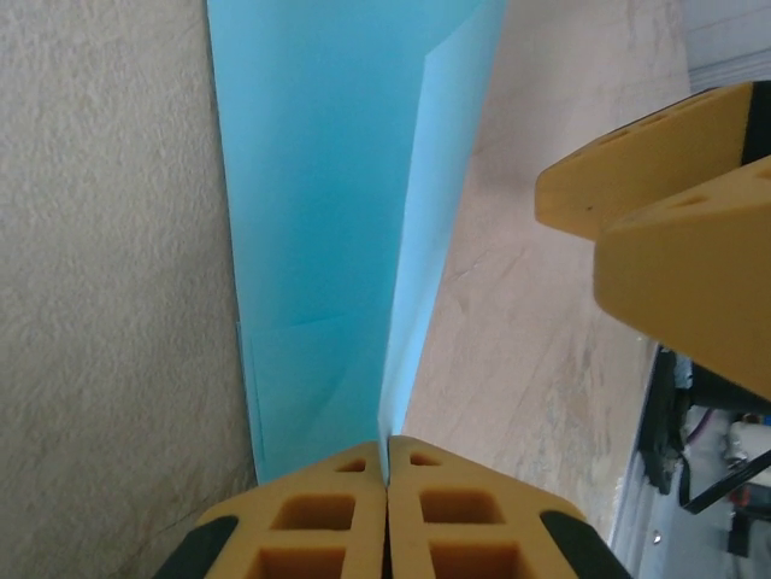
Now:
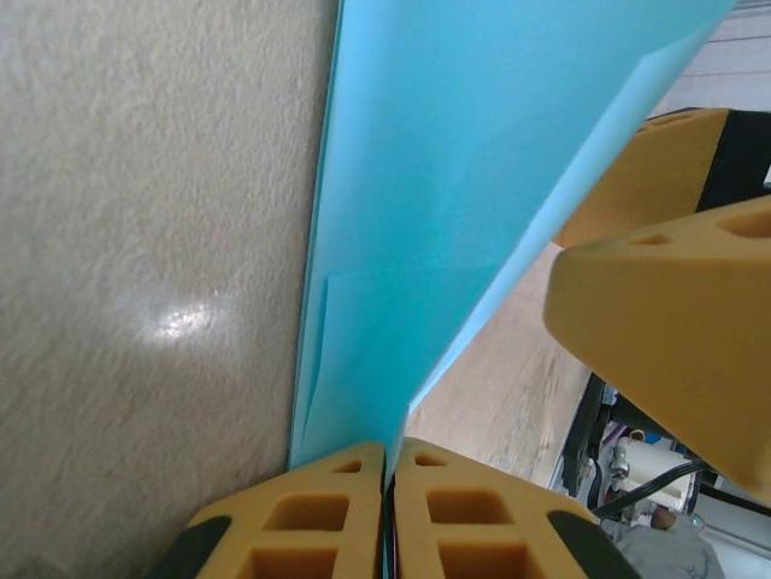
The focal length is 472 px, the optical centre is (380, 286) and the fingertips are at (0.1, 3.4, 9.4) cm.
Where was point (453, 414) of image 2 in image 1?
[448, 419]
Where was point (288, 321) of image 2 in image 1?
[202, 356]
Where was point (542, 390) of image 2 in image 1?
[579, 383]
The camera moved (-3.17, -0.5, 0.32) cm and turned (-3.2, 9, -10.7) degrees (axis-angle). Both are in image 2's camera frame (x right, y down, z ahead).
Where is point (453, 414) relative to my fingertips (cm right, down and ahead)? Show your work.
Match in image 1: (448, 419)
Lens distortion: small
Without the rotation = (448, 419) rotated by (3.2, -9, 10.7) degrees = (351, 394)
Disparity in x = 351 − 453 = -102 px
Pixels from centre = 351 − 380 = -29 px
Depth = (focal length × move right − pixels from centre × move ahead) ÷ disparity = (472 × (-3.17) − (-29) × 0.32) ÷ (-102) = (-1496.24 − (-9.28)) ÷ (-102) = -1486.96 ÷ (-102) = 14.6 cm
Right of the camera = (x − centre x) × depth ÷ focal length = (453 − 380) × 14.6 ÷ 472 = 2.3 cm
Down from the camera = (y − centre y) × depth ÷ focal length = (414 − 286) × 14.6 ÷ 472 = 4.0 cm
From the fingertips = (right, down, depth) − fingertips = (2.3, 4.0, 14.6) − (0.1, 3.4, 9.4) = (2.2, 0.6, 5.2) cm
Is that point where the fingertips would close? no
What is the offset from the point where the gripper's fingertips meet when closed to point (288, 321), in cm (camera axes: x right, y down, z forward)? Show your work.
Match in image 1: (202, 356)
Lens distortion: small
Without the rotation = (202, 356) rotated by (3.2, -9, 10.7) degrees = (104, 290)
Disparity in x = 104 − 288 = -184 px
Pixels from centre = 104 − 380 = -276 px
Depth = (focal length × move right − pixels from centre × move ahead) ÷ disparity = (472 × (-3.17) − (-276) × 0.32) ÷ (-184) = (-1496.24 − (-88.32)) ÷ (-184) = -1407.92 ÷ (-184) = 7.7 cm
Right of the camera = (x − centre x) × depth ÷ focal length = (288 − 380) × 7.7 ÷ 472 = -1.5 cm
Down from the camera = (y − centre y) × depth ÷ focal length = (321 − 286) × 7.7 ÷ 472 = 0.6 cm
From the fingertips = (right, down, depth) − fingertips = (-1.5, 0.6, 7.7) − (0.1, 3.4, 9.4) = (-1.6, -2.8, -1.7) cm
Is that point where the fingertips would close? no
